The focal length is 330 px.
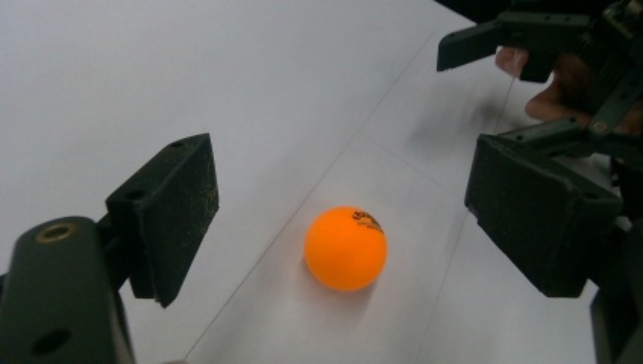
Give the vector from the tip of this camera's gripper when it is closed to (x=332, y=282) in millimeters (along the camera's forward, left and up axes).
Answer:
(42, -1, -50)

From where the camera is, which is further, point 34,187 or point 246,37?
point 246,37

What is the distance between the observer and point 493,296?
7.56 inches

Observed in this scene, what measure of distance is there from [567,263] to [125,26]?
28.5 cm

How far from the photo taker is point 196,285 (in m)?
0.154

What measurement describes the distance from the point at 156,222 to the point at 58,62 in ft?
0.657

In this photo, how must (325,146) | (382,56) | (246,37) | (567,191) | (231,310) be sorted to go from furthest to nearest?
(382,56) → (246,37) → (325,146) → (231,310) → (567,191)

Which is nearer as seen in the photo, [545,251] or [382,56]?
[545,251]

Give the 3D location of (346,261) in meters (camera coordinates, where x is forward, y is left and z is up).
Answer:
(0.143, -0.011, -0.034)

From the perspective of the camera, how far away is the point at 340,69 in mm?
272

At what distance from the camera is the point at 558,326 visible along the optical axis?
0.191 m

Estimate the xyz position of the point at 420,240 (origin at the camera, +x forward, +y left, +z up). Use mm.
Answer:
(200, -61, -35)

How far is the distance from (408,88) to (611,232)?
9.11 inches

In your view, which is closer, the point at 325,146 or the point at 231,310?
the point at 231,310

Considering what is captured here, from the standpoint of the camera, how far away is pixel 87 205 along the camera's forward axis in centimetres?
16.0

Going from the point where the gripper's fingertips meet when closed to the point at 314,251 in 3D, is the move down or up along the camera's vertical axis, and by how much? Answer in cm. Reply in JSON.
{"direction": "down", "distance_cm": 3.6}

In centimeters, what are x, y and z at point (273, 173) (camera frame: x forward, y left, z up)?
(19.9, 2.9, 0.5)

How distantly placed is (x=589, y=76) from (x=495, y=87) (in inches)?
4.27

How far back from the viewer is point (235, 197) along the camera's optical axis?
7.22 inches

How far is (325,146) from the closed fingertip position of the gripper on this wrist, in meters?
0.116

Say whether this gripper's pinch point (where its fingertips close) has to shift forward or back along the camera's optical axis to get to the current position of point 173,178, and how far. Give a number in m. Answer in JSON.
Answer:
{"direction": "back", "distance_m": 0.031}

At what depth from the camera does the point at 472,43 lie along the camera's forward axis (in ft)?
0.713

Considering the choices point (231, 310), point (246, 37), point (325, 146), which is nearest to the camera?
point (231, 310)

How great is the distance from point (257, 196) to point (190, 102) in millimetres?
80

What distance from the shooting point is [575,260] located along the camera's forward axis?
0.072 meters

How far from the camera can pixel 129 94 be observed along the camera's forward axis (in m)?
0.202

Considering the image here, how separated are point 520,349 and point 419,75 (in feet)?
0.736
